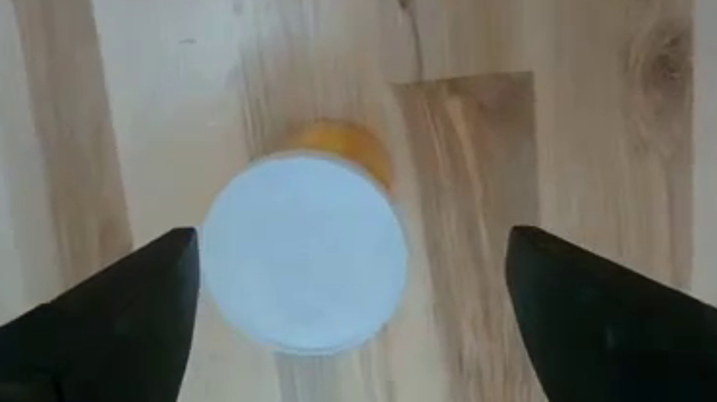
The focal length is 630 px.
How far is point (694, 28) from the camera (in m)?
0.17
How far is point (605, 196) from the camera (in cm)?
18.6
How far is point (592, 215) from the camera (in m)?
0.19
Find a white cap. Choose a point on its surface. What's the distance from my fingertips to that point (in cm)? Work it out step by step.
Where the fingertips would meet: pixel (360, 256), depth ≈ 11.0 cm
White cap: pixel (304, 250), depth ≈ 13.2 cm
Ahead = object depth - fingertip depth = 13.2 - 11.0 = 2.2 cm
Right of the fingertips ≈ -1.0 cm
Down from the fingertips ≈ 0.3 cm
Total distance = √(ahead² + right² + down²) = √(2.2² + (-1.0)² + 0.3²) = 2.4 cm
